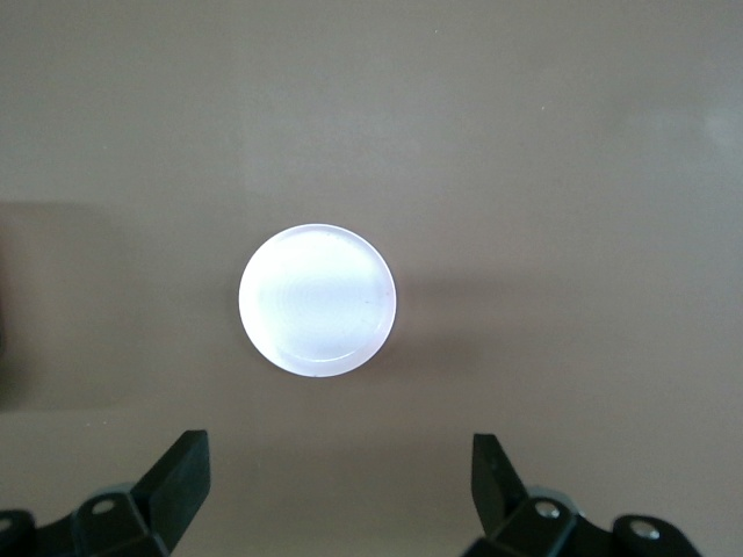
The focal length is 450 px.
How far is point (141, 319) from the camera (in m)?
0.550
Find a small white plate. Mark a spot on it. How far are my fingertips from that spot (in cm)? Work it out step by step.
Where the fingertips would meet: at (344, 444), depth ≈ 16.4 cm
Small white plate: at (318, 301), depth ≈ 54.7 cm
Forward = object depth - fingertip depth = 54.7 - 16.4 = 38.3 cm
Right of the fingertips ≈ -5.7 cm
Down from the fingertips ≈ -3.5 cm
Distance = sqrt(forward^2 + right^2 + down^2) = sqrt(38.3^2 + (-5.7)^2 + (-3.5)^2) = 38.9 cm
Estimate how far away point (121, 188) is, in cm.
52.3
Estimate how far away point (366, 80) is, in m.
0.510
